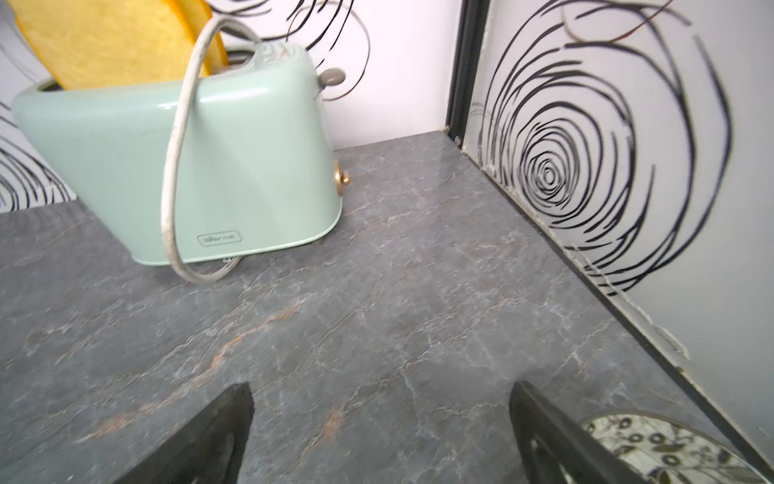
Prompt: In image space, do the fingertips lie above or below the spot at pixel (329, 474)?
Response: above

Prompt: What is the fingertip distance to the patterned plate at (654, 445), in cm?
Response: approx 15.1 centimetres

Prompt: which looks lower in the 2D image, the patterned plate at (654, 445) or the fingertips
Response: the patterned plate at (654, 445)

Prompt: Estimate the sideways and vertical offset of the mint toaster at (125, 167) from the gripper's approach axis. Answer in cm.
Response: left: 20.4 centimetres, then up: 4.1 centimetres

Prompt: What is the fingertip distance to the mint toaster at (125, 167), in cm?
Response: approx 25.8 centimetres

